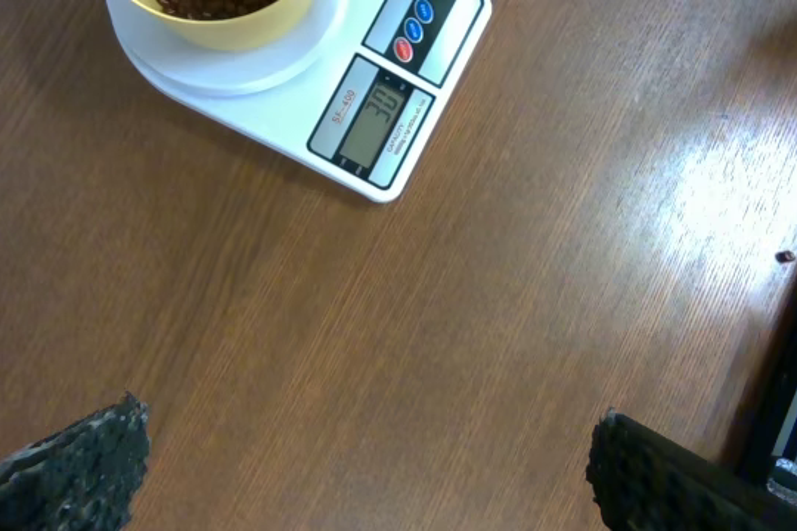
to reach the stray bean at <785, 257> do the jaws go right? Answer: yes
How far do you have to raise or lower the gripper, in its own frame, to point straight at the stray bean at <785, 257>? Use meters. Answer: down by 0.057 m
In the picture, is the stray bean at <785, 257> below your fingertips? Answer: no
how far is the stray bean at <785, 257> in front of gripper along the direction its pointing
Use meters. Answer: 0.207 m
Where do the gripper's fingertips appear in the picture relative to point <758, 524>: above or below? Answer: above
